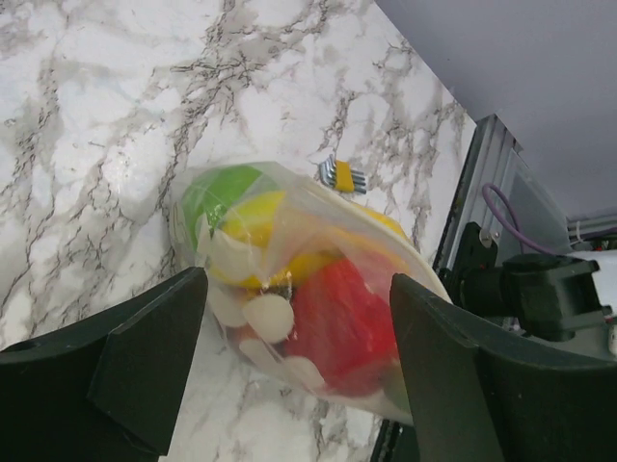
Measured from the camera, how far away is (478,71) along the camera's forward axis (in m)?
0.56

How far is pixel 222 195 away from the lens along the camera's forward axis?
0.22 m

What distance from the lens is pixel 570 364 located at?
0.204ft

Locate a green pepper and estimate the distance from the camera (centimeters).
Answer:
[218, 192], 22.6 centimeters

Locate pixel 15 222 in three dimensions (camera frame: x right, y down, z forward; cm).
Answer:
(-19.7, -0.9, 24.8)

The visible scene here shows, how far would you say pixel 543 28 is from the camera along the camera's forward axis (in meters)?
0.48

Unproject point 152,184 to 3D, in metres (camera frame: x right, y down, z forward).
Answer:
(-0.127, -0.041, 0.303)

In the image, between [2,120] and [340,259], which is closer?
[340,259]

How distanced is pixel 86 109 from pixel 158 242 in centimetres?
11.4

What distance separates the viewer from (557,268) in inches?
14.83

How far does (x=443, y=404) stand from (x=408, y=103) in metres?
0.48

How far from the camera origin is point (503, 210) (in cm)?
59.2

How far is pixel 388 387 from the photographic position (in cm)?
21.2

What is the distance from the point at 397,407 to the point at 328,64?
1.210 feet

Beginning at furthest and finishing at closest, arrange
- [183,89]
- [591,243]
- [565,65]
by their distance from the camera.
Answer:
1. [591,243]
2. [565,65]
3. [183,89]

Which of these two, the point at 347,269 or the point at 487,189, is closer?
the point at 347,269

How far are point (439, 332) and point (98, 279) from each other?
0.26 meters

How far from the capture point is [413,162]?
1.610ft
